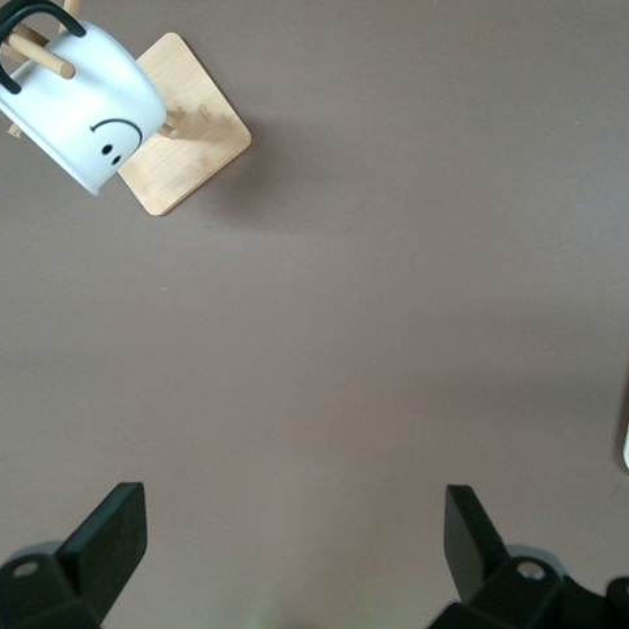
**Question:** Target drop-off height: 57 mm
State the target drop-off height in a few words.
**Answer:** 57 mm

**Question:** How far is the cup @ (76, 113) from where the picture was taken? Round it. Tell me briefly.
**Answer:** Around 13 inches.

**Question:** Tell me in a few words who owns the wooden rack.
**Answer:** Can't tell from the photo.

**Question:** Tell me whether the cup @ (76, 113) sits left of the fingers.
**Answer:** yep

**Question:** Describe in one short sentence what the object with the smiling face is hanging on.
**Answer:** It is hanging on a wooden rack with pegs.

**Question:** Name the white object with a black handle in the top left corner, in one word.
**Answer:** Mug

